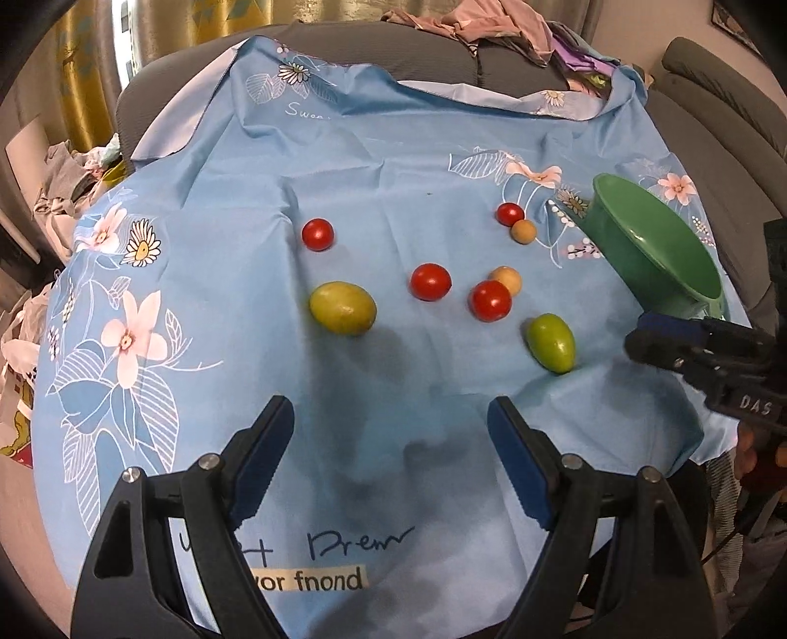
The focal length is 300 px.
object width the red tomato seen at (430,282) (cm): 3
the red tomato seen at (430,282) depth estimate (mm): 215
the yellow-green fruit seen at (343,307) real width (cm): 4
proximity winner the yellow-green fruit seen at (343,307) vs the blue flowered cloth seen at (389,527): blue flowered cloth
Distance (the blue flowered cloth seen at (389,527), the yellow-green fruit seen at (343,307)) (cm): 13
